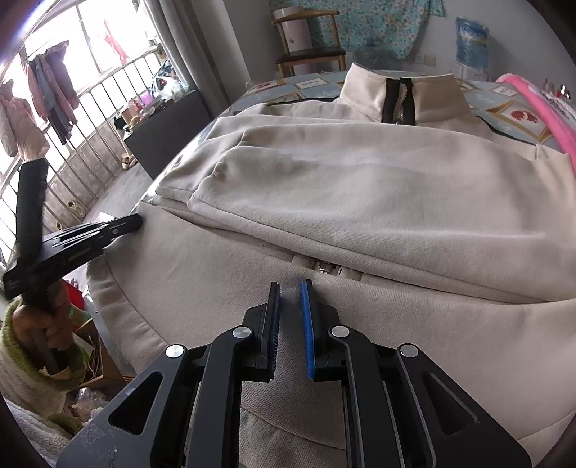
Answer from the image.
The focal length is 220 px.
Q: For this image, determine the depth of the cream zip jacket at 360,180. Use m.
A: 0.166 metres.
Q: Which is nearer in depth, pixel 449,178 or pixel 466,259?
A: Pixel 466,259.
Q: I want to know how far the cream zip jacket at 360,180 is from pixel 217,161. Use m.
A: 0.146 metres.
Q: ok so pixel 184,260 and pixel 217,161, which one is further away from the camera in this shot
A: Pixel 217,161.
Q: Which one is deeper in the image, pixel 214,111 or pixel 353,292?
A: Pixel 214,111.
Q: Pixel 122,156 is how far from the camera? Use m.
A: 1.629 metres.
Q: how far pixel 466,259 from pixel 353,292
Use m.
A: 0.071 metres.
